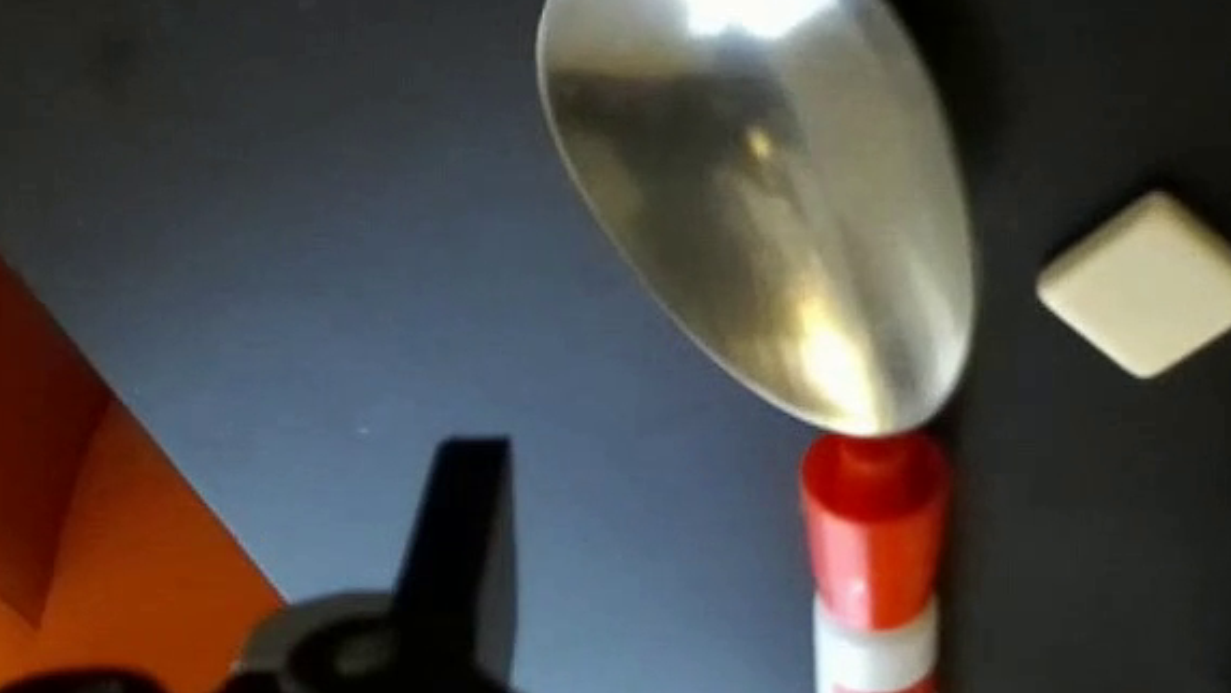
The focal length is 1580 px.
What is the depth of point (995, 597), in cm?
22.5
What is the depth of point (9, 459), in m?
0.761
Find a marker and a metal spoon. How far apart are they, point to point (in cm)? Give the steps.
Marker: at (872, 481), depth ≈ 19.7 cm
Metal spoon: at (739, 93), depth ≈ 16.5 cm
Difference in the image plane ≈ 4.8 cm
Depth difference = 19.7 - 16.5 = 3.2 cm
Distance = sqrt(difference in the image plane^2 + depth difference^2) = sqrt(4.8^2 + 3.2^2) = 5.8 cm
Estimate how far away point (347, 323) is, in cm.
21.3
